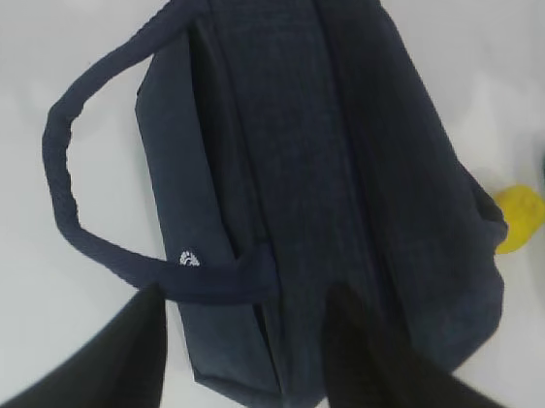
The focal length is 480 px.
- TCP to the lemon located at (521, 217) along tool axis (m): 0.268
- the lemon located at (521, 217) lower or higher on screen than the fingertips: higher
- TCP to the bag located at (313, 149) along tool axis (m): 0.084
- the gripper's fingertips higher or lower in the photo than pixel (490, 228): lower
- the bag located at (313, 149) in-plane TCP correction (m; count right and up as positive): (0.027, 0.023)
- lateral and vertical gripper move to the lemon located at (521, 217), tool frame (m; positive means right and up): (0.232, -0.088)
